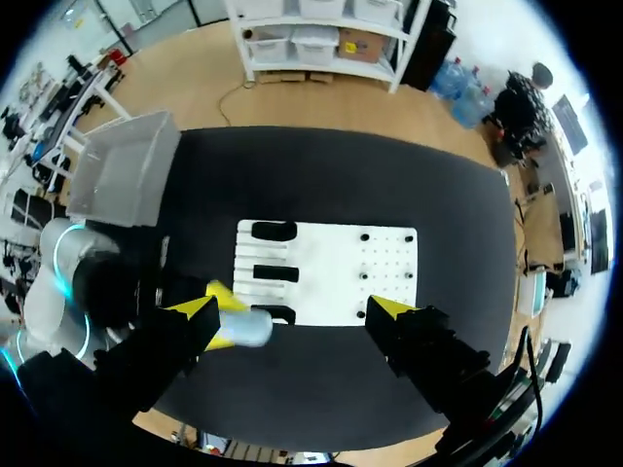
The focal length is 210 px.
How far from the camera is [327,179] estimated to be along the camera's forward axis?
34.1 cm

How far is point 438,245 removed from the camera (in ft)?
1.028

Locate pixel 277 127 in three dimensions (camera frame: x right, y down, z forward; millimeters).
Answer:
(-42, -192, 364)

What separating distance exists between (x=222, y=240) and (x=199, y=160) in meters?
0.172

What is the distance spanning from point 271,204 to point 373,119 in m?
1.267

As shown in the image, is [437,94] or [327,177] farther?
[437,94]

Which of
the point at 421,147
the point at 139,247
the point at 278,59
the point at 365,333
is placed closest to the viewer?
the point at 365,333

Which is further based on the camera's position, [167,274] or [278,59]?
[278,59]

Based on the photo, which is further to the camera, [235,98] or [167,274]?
[235,98]

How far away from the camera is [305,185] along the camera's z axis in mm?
339

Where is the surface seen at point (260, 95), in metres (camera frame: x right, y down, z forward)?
(-0.291, -0.981, 1.295)

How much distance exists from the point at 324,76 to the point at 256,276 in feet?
5.187

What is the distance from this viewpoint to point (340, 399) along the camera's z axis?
26.4 centimetres

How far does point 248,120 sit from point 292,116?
0.991ft

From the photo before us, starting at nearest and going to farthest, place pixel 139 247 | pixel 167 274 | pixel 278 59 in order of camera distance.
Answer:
pixel 167 274 → pixel 139 247 → pixel 278 59

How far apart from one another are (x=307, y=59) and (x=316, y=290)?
151.1 centimetres

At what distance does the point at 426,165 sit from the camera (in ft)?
1.129

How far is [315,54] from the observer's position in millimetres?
1041

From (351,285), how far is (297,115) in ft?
4.157

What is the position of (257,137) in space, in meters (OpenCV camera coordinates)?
(-0.080, -0.170, 0.361)

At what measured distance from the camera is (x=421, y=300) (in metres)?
0.295

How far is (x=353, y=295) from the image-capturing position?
0.296 metres

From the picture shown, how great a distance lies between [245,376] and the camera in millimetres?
276
